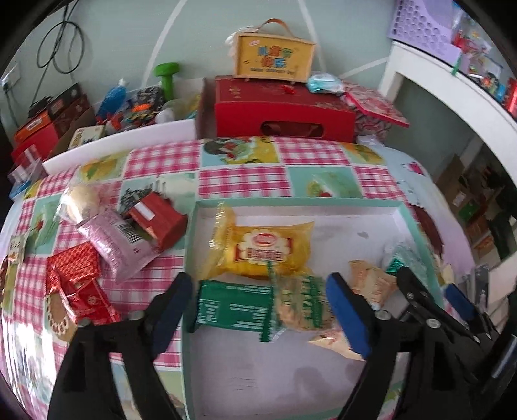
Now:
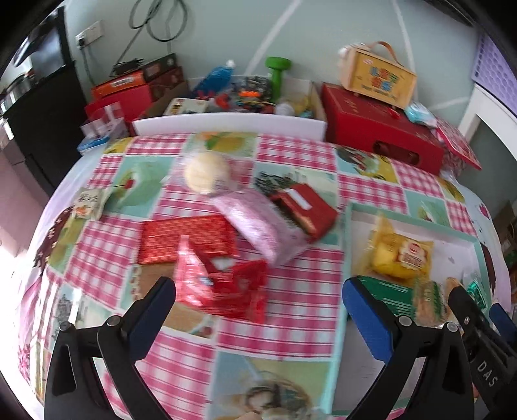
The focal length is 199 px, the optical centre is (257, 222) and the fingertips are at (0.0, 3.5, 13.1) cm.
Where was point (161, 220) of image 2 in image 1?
[57, 253]
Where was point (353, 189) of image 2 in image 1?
[216, 182]
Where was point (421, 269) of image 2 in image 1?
[284, 262]
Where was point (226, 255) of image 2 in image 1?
[94, 276]
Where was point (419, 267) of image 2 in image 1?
[278, 261]
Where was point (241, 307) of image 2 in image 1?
[102, 320]
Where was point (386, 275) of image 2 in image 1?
[242, 275]
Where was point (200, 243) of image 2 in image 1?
[78, 269]
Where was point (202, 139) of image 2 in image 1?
[84, 170]
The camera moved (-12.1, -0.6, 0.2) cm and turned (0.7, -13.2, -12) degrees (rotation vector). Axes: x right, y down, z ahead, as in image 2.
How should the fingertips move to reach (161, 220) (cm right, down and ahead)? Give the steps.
In image 1: (57, 253)
Lens distortion: too large to triangulate
Estimated depth ≈ 22.5 cm
Right of the camera ≈ -11.9 cm
Down from the camera ≈ -0.3 cm
Offset = (right, down, depth) - fingertips = (-11.9, -0.3, 22.5) - (0.0, 3.5, 13.1) = (-11.9, -3.8, 9.4) cm
Between the fingers? no
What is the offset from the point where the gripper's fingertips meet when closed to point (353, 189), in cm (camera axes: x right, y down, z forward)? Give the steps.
In image 1: (216, 182)
Lens distortion: too large to triangulate
Estimated depth ≈ 26.1 cm
Right of the camera ≈ 13.8 cm
Down from the camera ≈ -4.8 cm
Offset = (right, down, depth) - fingertips = (13.8, -4.8, 26.1) - (0.0, 3.5, 13.1) = (13.8, -8.3, 13.0) cm
Between the fingers? no
